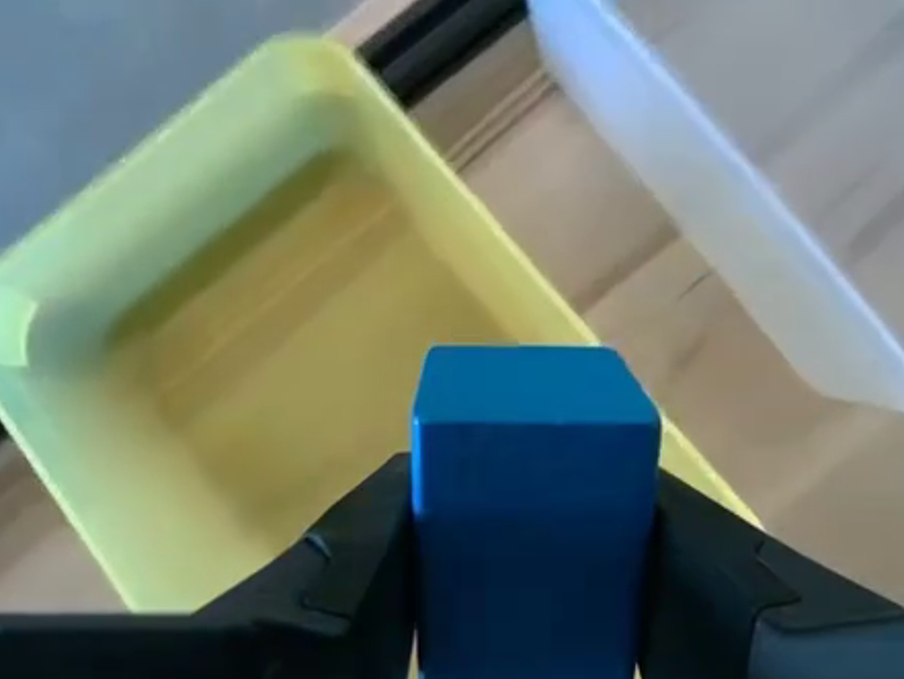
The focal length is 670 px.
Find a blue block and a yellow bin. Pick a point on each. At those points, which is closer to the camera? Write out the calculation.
Blue block: at (531, 491), depth ≈ 8.0 cm
Yellow bin: at (105, 327), depth ≈ 20.9 cm
Depths: 8.0 < 20.9
Closer to the camera: blue block
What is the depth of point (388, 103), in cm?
16.7
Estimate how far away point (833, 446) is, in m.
0.21
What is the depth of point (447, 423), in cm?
7.9
